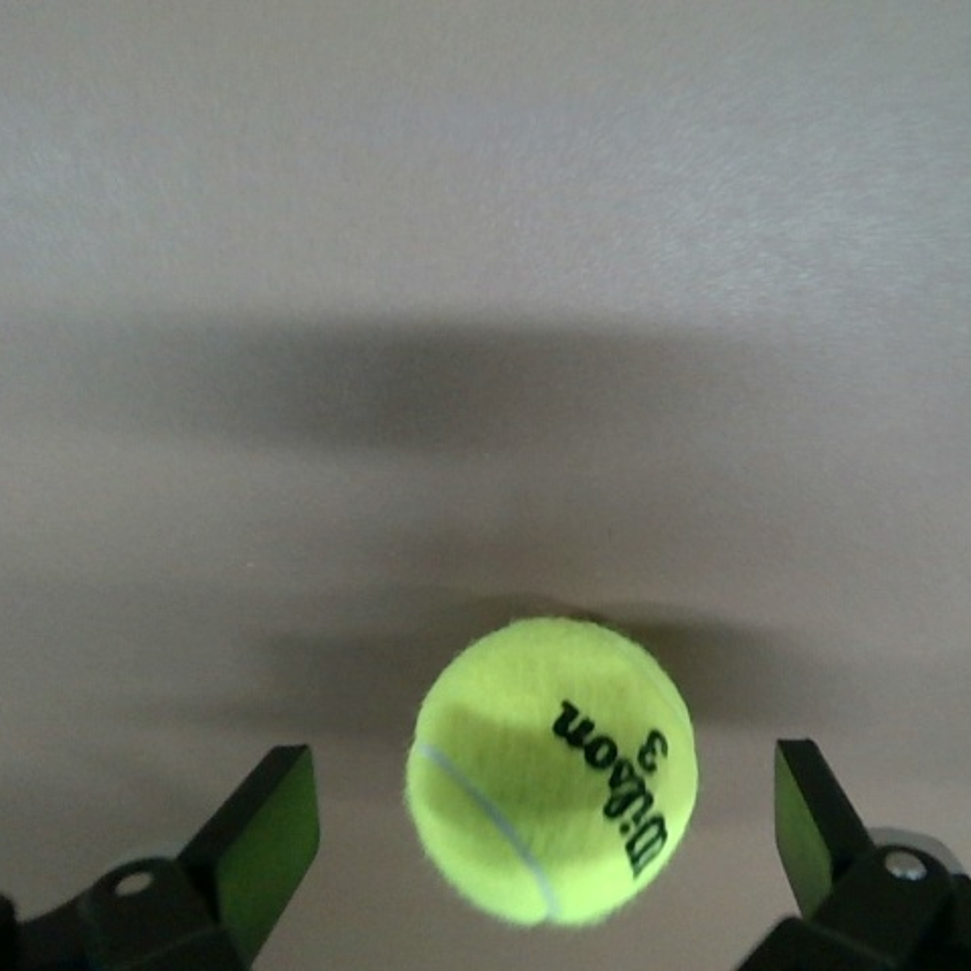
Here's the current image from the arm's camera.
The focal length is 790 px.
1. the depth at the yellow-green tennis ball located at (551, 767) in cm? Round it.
16 cm
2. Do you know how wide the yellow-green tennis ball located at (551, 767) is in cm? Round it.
6 cm
